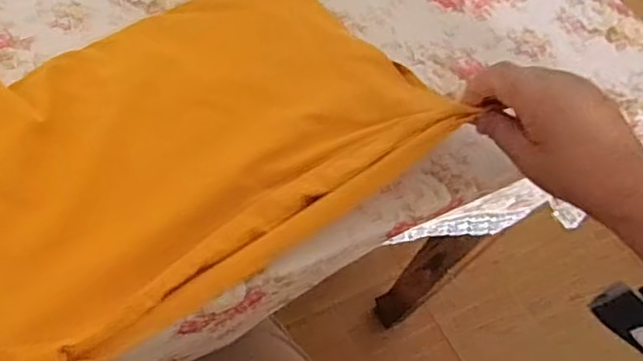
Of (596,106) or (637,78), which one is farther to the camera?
(637,78)

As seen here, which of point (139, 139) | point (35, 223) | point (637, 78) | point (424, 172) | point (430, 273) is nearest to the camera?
point (35, 223)

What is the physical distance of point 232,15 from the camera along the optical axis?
0.538 meters

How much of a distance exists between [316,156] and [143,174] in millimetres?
137

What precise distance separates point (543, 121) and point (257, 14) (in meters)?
0.259

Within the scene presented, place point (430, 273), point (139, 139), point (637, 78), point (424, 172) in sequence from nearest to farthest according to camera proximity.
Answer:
point (139, 139) → point (424, 172) → point (637, 78) → point (430, 273)

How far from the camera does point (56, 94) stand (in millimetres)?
458

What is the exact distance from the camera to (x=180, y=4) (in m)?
0.550

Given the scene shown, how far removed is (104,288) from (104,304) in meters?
0.014

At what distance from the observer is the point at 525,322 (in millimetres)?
1325

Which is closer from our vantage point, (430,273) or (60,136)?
(60,136)

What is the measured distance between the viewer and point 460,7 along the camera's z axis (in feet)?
2.029

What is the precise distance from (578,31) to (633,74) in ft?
0.208

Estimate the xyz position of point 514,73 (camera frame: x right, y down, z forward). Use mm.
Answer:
(126, -72, 436)

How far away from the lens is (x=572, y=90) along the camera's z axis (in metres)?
0.433

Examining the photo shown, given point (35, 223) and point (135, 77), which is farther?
point (135, 77)

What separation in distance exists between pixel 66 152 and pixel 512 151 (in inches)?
13.33

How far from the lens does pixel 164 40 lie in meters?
0.511

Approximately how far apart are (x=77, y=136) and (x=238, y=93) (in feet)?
0.459

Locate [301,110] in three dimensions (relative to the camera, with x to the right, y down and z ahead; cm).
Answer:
(-2.0, -5.8, 49.1)

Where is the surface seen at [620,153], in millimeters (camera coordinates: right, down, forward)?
(191, -17, 439)

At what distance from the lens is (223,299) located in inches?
16.80

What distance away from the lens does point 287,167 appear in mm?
455
